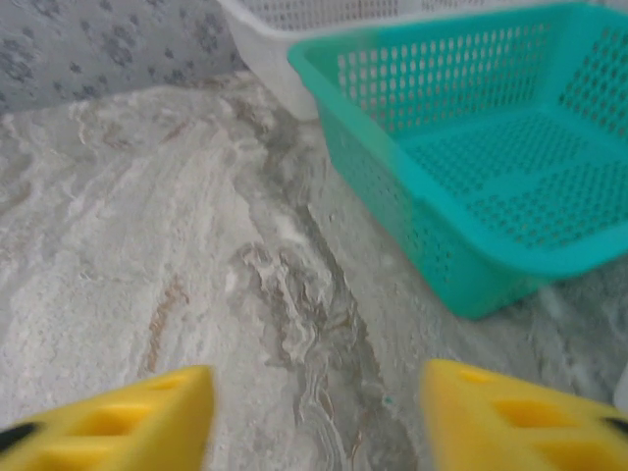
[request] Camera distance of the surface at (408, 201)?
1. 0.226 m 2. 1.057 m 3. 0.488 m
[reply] 1.
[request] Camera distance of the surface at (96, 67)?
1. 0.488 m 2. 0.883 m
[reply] 1.
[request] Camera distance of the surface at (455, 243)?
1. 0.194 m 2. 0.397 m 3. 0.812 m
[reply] 1.
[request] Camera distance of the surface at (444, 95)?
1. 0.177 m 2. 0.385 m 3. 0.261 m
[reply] 2.
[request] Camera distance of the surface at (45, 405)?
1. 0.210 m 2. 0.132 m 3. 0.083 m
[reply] 1.
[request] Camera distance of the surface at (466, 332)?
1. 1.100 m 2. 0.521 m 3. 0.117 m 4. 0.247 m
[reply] 4.
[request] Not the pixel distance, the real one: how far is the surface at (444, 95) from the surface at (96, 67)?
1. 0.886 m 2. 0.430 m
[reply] 2.
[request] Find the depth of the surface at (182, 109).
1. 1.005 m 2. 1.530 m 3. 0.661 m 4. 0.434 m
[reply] 4.
